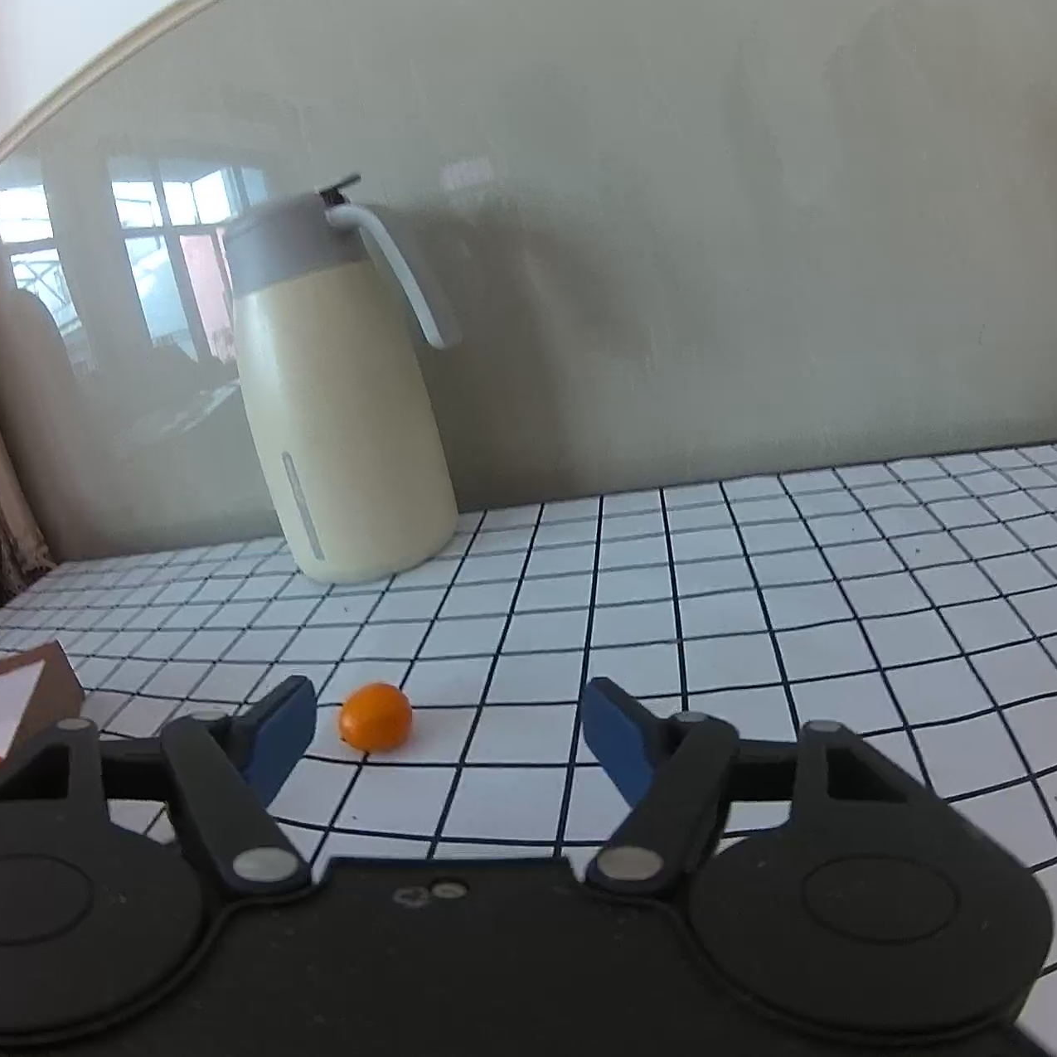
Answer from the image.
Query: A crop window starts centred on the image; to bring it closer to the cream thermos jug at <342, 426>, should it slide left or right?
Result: left
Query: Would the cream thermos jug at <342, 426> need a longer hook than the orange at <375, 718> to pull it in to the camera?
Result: yes
